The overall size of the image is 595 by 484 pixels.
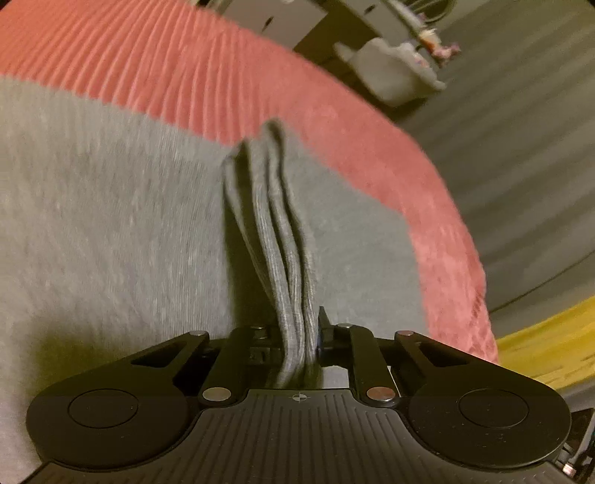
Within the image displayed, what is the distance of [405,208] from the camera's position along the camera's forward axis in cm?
42.9

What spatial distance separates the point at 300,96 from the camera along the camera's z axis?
344mm

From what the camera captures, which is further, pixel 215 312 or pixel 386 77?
pixel 386 77

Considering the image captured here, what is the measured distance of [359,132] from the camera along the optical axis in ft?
1.40

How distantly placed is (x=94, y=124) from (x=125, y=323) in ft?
0.40

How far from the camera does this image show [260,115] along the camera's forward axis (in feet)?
0.86

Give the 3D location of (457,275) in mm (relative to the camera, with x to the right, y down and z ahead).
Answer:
(323, 58, 506)

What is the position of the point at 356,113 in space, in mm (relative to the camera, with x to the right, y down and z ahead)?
(101, -242, 459)

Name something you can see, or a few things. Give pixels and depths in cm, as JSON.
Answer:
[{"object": "pale chair", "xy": [390, 75], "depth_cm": 107.3}, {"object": "red ribbed bedspread", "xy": [186, 75], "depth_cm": 21.5}]

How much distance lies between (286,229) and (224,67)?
24.4cm

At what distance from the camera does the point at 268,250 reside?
0.411ft

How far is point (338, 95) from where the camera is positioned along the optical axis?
1.458 feet

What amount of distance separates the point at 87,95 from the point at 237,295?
0.19 meters

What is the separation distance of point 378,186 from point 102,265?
35.6cm

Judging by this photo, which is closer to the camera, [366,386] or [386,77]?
[366,386]

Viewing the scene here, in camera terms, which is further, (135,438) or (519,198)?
(519,198)

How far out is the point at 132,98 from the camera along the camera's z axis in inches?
6.51

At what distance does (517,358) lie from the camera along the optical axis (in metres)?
0.87
